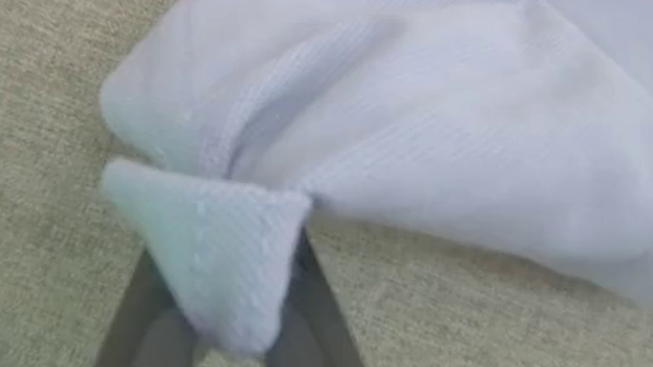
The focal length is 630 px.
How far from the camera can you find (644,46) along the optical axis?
0.548ft

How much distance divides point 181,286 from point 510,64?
0.10 meters

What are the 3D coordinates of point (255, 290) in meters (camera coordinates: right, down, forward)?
(-0.008, 0.012, 0.071)

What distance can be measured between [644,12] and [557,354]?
0.291 ft

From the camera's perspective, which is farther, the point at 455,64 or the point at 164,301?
the point at 455,64

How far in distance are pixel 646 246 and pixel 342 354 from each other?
0.10 metres

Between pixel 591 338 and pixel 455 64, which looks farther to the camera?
pixel 591 338

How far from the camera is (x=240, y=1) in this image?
0.13 meters

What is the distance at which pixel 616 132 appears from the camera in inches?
5.57

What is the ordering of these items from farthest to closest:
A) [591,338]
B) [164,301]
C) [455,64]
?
[591,338] → [455,64] → [164,301]

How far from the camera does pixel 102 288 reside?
120 millimetres

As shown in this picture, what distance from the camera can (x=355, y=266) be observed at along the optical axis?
0.14 metres

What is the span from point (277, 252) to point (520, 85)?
86 mm

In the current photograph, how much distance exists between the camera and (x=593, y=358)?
15.7 cm

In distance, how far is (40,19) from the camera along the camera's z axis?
0.12 m

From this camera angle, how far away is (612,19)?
0.17 metres

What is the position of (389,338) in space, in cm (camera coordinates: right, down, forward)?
(1.3, 3.3, 14.0)

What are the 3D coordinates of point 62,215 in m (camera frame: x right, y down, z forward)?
(-0.052, 0.007, 0.118)

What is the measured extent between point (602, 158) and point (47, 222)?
11.3cm

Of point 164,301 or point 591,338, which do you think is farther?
point 591,338

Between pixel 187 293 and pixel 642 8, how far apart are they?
0.15 meters

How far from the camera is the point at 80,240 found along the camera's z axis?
11.9 centimetres

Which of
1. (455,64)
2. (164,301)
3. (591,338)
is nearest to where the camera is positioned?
(164,301)
